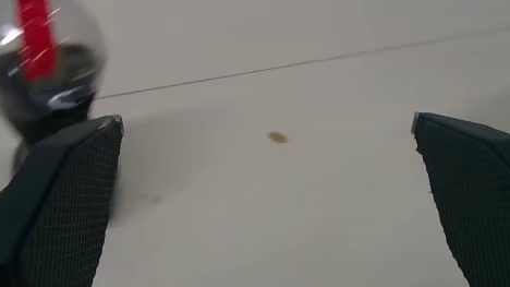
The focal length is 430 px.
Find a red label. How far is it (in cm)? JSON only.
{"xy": [33, 3], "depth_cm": 17.1}
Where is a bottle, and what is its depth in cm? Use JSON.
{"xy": [35, 42], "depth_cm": 17.3}
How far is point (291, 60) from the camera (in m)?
0.35
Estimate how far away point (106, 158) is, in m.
0.09
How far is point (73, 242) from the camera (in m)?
0.07
